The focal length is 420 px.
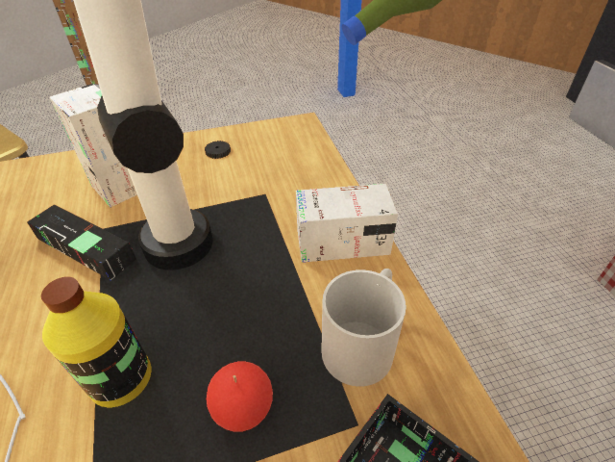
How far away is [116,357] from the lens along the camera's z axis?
0.402 meters

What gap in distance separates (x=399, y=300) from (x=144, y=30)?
368mm

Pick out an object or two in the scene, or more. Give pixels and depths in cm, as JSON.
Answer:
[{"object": "bottle", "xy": [94, 343], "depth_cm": 37.4}, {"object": "box", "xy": [345, 222], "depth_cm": 54.4}, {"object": "gear", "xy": [217, 149], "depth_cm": 78.0}]

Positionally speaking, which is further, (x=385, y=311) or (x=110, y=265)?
(x=110, y=265)

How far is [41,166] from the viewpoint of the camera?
0.768 metres

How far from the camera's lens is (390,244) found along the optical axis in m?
0.582

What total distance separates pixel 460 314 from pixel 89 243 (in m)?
1.190

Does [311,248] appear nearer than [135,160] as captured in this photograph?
No

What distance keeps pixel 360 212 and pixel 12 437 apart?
45.2 cm

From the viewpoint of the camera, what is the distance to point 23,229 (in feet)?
2.122

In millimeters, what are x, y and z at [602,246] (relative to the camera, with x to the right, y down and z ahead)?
(1139, 61, 1611)

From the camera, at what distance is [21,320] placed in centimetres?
52.6

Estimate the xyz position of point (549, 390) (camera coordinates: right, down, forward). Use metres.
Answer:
(0.700, 0.461, 1.210)

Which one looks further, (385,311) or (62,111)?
(62,111)

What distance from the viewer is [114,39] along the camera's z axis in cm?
38.7

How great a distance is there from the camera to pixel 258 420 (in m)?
0.401

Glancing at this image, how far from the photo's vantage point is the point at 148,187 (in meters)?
0.502

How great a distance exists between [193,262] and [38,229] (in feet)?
0.754
